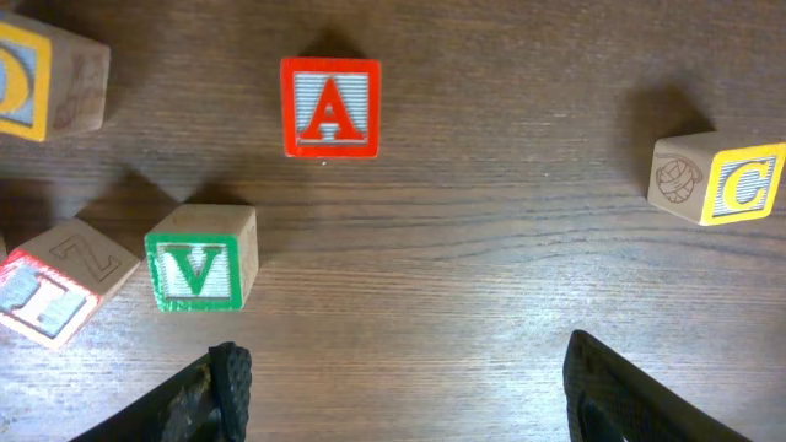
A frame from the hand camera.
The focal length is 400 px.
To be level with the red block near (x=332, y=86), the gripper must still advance 6 centimetres.
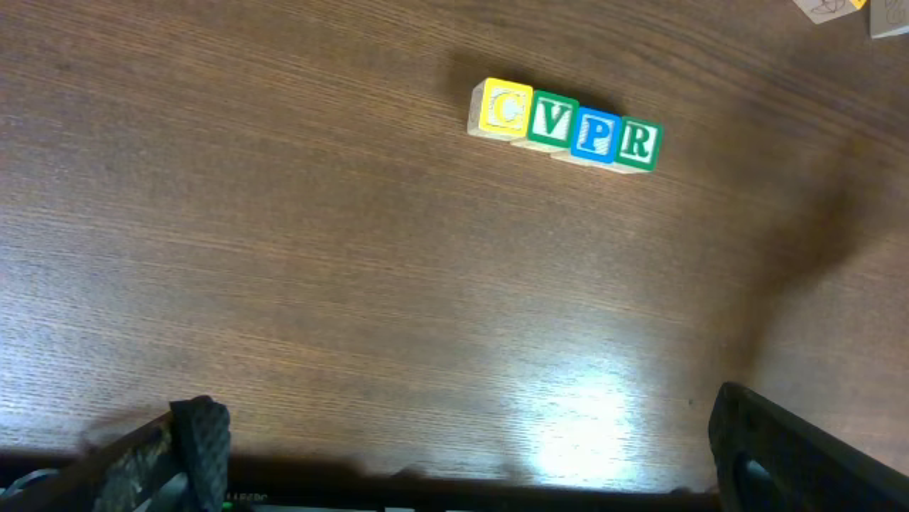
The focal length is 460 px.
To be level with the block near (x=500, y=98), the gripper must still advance 21 centimetres.
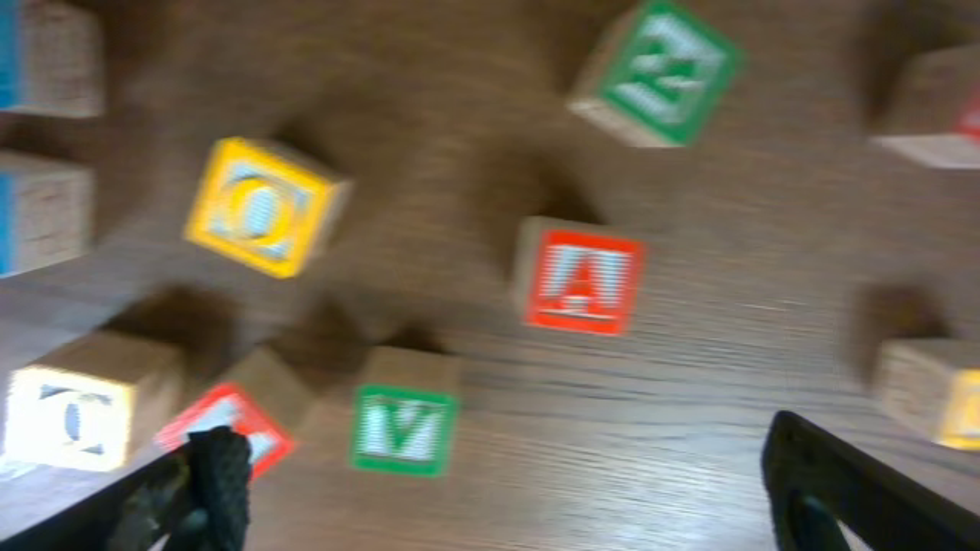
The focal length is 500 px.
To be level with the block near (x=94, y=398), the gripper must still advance 4 centimetres.
